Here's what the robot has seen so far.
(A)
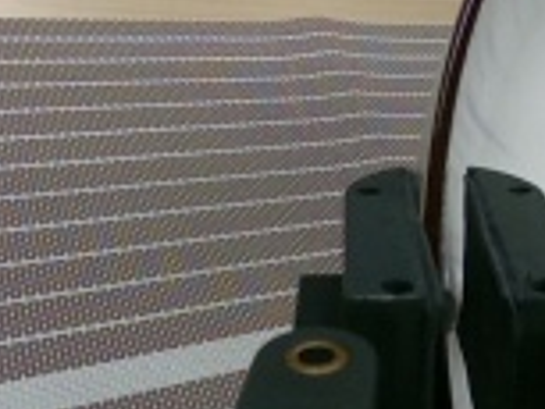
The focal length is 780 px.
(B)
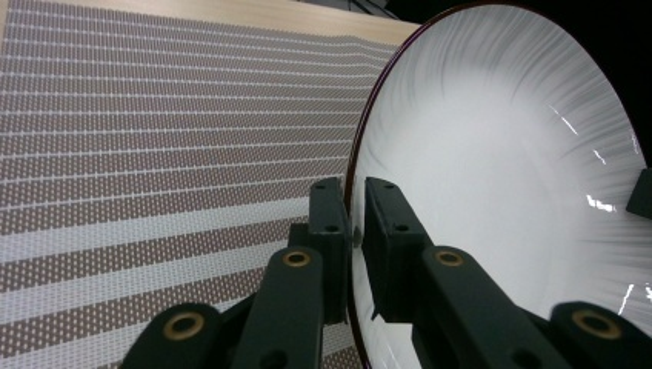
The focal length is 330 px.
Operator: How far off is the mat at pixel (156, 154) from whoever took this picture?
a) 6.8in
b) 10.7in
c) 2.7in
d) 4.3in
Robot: a
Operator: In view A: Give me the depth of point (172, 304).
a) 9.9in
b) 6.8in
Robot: a
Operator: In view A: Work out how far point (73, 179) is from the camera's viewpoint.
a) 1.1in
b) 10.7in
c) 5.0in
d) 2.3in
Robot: b
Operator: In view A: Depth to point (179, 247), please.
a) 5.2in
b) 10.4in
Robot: b
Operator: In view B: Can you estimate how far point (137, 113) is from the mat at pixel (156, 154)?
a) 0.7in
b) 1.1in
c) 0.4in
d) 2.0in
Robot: b
